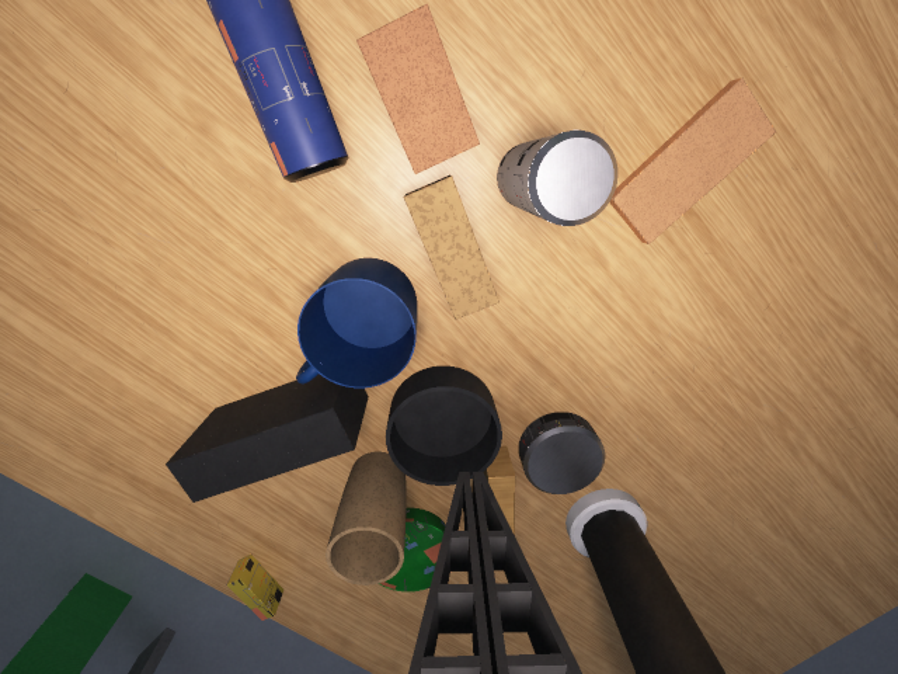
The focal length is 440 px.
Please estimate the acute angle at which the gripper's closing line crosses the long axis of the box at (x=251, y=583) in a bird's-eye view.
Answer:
Roughly 63°.
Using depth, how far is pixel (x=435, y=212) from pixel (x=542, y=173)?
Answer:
Roughly 112mm.
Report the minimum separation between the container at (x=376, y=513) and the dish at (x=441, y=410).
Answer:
Roughly 16mm.
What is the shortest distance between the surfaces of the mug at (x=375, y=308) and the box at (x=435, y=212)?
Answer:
Roughly 26mm.
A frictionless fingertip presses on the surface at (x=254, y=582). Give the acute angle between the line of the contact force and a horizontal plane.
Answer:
Roughly 1°.
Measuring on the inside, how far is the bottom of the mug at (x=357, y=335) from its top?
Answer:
Roughly 78mm.
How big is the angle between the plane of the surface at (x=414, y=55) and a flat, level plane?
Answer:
Roughly 0°.
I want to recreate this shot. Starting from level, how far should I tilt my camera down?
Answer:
Roughly 69°.
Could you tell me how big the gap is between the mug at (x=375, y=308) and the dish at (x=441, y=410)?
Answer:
Roughly 38mm.
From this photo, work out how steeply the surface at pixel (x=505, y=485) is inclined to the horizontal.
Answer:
Roughly 1°.
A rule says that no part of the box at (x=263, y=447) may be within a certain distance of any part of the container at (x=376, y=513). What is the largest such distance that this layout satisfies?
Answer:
Roughly 59mm.
